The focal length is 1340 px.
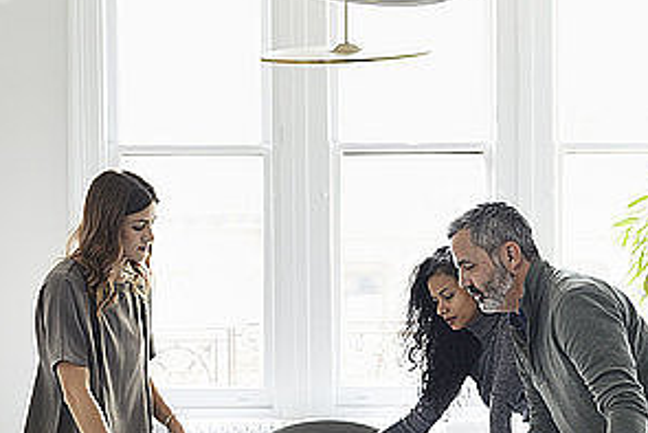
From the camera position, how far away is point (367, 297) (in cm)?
649

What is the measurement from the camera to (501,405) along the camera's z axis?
3.67 metres

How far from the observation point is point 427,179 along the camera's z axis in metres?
6.51

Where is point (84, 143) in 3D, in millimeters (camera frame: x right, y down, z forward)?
(-1136, -343, 6408)

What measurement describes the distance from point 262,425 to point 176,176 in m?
1.28

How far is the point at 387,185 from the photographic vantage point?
21.3 ft

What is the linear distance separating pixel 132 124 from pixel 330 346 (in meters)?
1.44

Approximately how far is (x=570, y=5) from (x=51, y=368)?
3.91 m

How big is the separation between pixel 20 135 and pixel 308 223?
4.69ft

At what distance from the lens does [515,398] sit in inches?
143

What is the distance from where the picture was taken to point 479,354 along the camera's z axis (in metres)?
3.71

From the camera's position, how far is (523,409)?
3.64 metres

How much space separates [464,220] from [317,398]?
3.45m

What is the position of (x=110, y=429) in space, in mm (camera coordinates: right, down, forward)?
(-559, 559, 3505)

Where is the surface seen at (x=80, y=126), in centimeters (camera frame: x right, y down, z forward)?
(-115, -43, 640)

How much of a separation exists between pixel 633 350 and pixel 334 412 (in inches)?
141

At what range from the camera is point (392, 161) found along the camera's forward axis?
650cm

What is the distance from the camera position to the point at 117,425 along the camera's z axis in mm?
3530
